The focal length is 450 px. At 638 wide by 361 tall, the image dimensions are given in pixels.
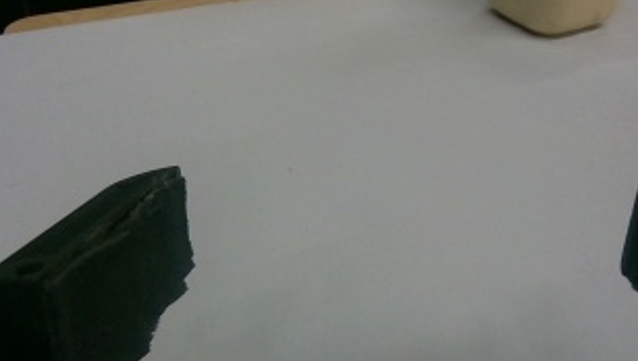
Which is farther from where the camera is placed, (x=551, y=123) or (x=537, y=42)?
(x=537, y=42)

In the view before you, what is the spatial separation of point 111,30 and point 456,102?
27.9cm

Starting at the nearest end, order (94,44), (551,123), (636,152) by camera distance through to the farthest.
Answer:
(636,152) → (551,123) → (94,44)

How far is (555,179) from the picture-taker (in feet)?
0.702

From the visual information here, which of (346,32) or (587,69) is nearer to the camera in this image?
(587,69)

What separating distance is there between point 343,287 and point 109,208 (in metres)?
0.117

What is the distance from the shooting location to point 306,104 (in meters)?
0.276

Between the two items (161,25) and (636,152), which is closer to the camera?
(636,152)

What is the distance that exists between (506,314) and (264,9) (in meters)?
0.327

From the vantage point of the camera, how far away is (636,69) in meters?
0.289

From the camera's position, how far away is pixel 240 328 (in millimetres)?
168

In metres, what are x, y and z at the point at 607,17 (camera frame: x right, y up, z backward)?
(0.232, 0.131, -0.336)

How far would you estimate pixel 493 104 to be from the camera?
26.6 cm

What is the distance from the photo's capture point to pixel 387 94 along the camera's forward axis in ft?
0.922

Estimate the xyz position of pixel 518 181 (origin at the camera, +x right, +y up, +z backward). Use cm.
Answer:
(9.9, -0.1, -21.5)

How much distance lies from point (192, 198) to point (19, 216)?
3.01 inches

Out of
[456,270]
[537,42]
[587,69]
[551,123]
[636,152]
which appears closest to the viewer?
[456,270]

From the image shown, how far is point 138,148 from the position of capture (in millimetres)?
254

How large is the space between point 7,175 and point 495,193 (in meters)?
0.244

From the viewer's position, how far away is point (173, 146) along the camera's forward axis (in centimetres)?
25.3

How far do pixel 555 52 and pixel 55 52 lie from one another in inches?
14.48

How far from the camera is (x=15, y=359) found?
6.3 centimetres

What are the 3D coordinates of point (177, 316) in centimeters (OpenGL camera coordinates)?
(-5.2, -5.0, -17.4)
